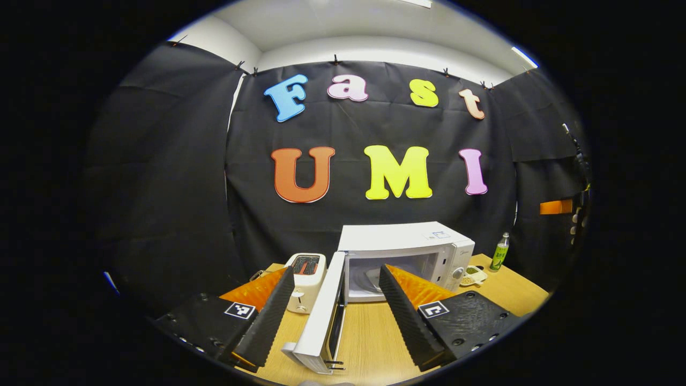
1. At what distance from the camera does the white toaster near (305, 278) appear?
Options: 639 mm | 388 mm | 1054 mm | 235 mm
388 mm
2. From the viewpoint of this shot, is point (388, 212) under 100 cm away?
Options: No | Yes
Yes
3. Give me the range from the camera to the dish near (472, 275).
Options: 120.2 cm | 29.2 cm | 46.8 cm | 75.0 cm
46.8 cm
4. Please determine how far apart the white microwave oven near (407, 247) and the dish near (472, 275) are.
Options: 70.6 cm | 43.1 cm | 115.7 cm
43.1 cm
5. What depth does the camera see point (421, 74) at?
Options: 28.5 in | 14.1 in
28.5 in
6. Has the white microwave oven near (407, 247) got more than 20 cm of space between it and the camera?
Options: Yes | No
Yes
